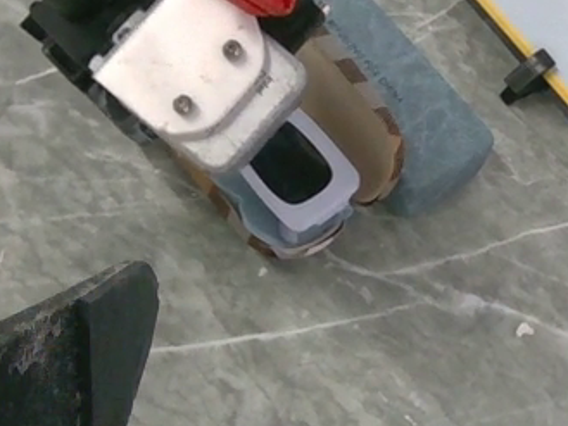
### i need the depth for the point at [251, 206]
I'd say 14.7 in.

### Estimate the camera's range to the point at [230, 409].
I'd estimate 13.9 in.

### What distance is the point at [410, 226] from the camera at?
16.2 in from the camera.

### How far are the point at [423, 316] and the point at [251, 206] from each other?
Around 4.2 in.

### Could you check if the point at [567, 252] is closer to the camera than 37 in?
Yes

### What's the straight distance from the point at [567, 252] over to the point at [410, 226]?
They're about 3.7 in apart.

